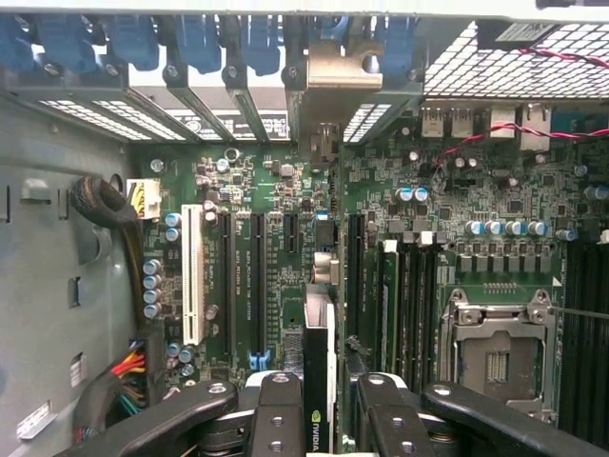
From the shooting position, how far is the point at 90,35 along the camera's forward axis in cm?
11.8

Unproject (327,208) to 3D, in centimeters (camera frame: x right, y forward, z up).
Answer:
(1.5, 23.9, 1.5)

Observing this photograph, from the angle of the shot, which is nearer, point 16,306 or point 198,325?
point 16,306

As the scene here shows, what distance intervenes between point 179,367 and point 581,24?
253 millimetres

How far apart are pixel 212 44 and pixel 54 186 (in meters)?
0.103

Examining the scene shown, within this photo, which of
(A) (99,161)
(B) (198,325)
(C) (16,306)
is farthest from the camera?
(B) (198,325)

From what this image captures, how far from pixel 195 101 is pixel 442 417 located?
135 mm

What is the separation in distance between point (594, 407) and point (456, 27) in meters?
0.263

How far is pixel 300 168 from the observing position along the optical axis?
23.7cm

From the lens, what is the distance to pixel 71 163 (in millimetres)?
177

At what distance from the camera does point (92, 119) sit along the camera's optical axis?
0.559ft

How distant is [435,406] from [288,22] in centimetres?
11.8

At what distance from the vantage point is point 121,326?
0.225 m

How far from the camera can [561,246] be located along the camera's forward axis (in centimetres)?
24.1

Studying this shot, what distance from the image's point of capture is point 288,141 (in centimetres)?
23.2

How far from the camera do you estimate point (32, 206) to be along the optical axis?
15.2cm

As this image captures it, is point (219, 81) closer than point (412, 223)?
Yes

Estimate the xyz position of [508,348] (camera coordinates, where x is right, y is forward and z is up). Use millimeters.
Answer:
(134, 243, -76)

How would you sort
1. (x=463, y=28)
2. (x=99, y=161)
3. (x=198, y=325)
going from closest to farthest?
(x=463, y=28) < (x=99, y=161) < (x=198, y=325)

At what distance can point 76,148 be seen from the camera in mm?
180

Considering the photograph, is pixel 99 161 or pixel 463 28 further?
pixel 99 161

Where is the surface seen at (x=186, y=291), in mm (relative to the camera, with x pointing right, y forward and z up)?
(-72, 228, -36)

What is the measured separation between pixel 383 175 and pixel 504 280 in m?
0.105
